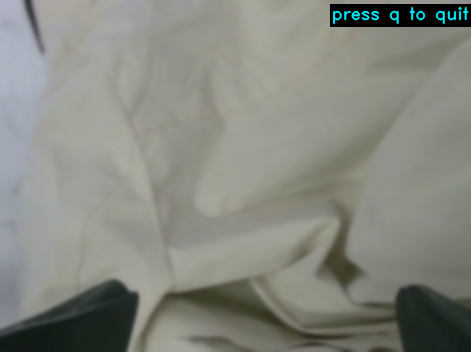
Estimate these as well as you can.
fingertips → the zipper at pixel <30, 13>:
398 mm
